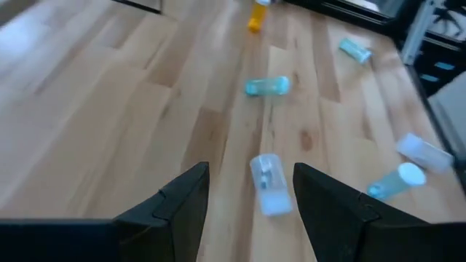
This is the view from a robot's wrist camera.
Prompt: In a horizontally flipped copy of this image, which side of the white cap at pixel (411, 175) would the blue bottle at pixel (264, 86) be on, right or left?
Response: right

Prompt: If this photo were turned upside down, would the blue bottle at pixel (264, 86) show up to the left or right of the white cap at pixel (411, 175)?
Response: right

